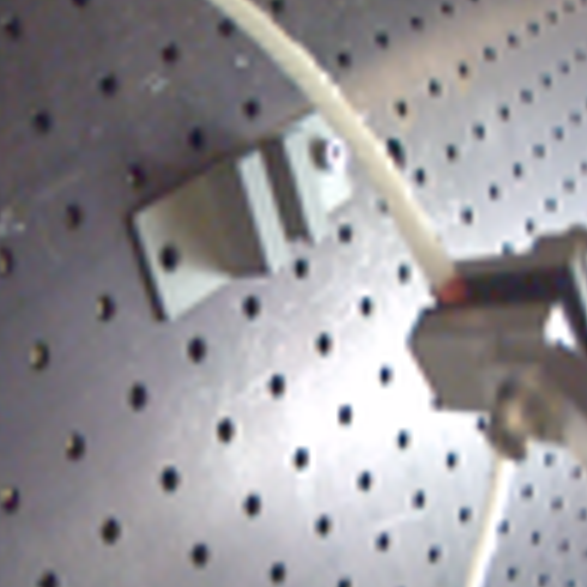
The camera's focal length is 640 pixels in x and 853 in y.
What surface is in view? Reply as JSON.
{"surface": "grey metal board with a grid of holes"}
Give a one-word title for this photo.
Workbench
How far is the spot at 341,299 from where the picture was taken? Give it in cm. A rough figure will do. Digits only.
25
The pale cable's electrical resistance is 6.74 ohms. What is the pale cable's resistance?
6.74 ohms
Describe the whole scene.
A grey angular metal fixture with a groove across it sits on a metal surface dotted with holes. On the right is a darker grey block-like device, with a pale cable running to it from the top and another pale strand below it. The image is blurry, with a bright glare on the surface.
